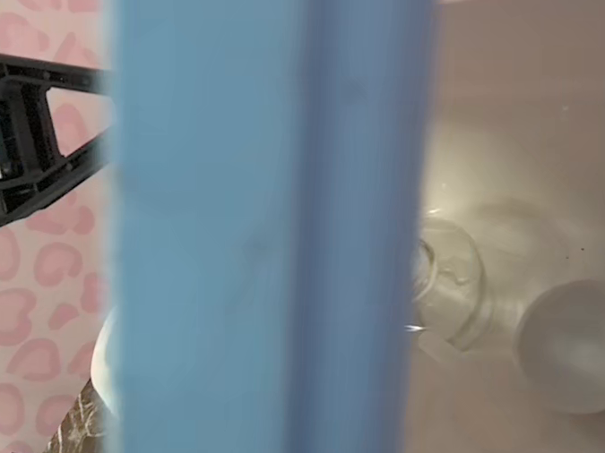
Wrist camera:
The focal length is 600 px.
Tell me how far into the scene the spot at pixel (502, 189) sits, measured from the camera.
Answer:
I'd say 37.3cm.
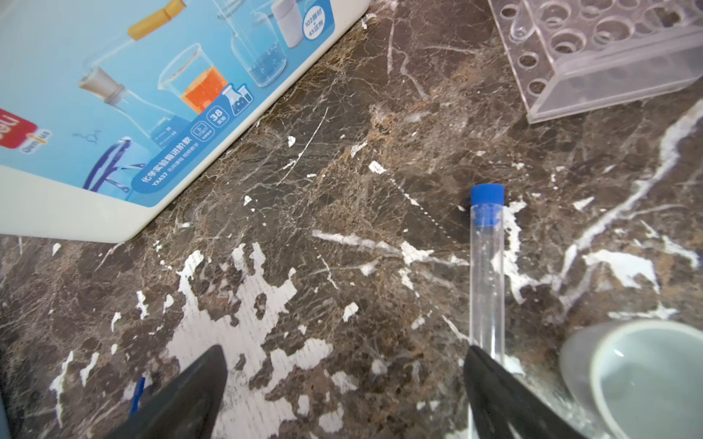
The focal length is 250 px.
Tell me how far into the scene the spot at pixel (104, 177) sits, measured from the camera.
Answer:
I'd say 14.2cm.
